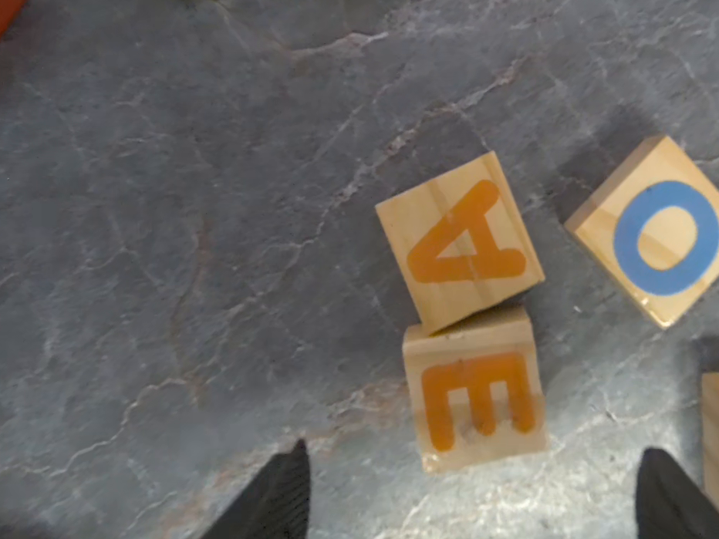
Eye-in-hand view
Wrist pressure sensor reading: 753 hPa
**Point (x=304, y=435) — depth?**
Depth: 14.3 cm.

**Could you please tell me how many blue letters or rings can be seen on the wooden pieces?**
Just one

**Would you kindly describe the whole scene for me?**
The photo looks down on a dark grey, stone-like surface crossed by pale and brownish veins. Some wooden pieces with painted characters rest towards the right, and something pale brown is partly visible at the right edge. Dark gripper fingertips show at the bottom, and a bit of something orange-red peeks in at the top left corner.

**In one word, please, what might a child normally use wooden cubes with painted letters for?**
Playing

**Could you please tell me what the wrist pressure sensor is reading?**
753 hPa

